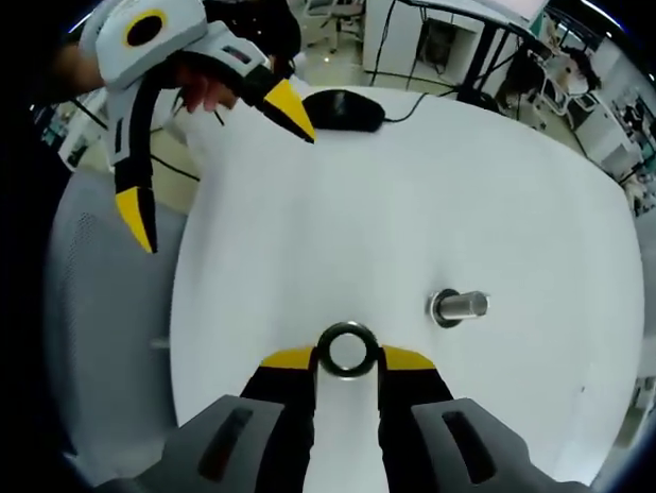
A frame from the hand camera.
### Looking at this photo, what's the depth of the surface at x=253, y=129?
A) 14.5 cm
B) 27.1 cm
B

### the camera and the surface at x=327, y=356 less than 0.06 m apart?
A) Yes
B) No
B

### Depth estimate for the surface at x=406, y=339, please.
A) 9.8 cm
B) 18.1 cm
B

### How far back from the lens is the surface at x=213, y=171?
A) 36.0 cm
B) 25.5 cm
B

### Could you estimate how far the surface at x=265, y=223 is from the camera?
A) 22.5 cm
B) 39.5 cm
A

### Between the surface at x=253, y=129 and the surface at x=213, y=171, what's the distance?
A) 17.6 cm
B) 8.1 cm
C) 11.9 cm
B

